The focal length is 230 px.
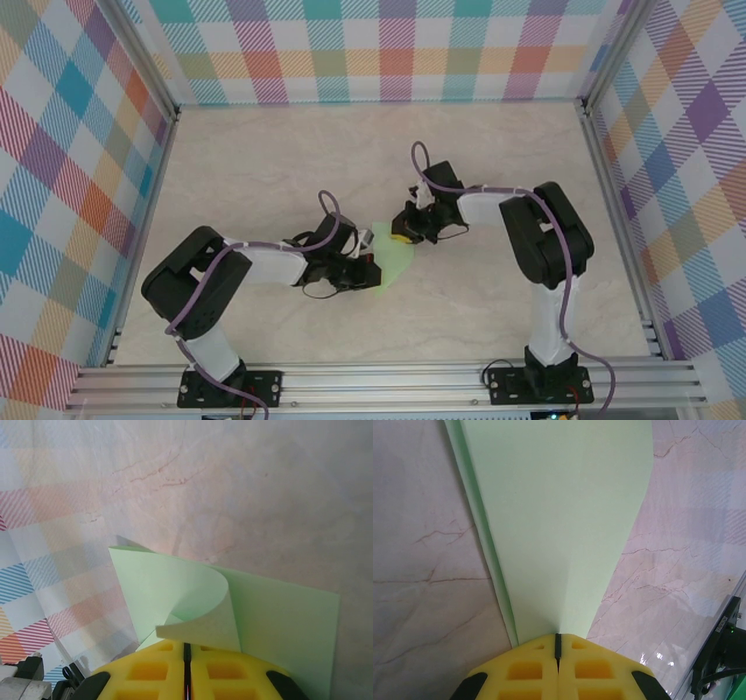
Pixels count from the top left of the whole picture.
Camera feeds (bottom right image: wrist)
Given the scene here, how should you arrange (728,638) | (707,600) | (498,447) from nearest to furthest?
1. (498,447)
2. (707,600)
3. (728,638)

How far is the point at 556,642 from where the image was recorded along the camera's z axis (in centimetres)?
8.1

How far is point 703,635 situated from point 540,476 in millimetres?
318

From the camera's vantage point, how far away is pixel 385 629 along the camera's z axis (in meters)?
0.05

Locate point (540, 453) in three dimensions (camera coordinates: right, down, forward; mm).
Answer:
(-5, -34, 73)

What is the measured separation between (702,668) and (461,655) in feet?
1.06

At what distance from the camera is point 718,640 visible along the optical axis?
0.32m

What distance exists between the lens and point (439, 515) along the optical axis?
5.6 centimetres

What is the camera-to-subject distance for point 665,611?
17.9cm

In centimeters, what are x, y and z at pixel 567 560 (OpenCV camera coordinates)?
(0.5, 0.0, 9.1)

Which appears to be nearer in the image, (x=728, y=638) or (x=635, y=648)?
(x=635, y=648)

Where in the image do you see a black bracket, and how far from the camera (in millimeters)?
(720, 653), 332 millimeters

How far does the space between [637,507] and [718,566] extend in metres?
0.23

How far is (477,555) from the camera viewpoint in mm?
65

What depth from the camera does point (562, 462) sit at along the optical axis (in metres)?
0.08

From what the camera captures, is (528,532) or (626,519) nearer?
(528,532)

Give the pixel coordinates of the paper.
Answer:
(553, 508)

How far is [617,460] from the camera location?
100 mm

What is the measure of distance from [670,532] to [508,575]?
0.414 ft
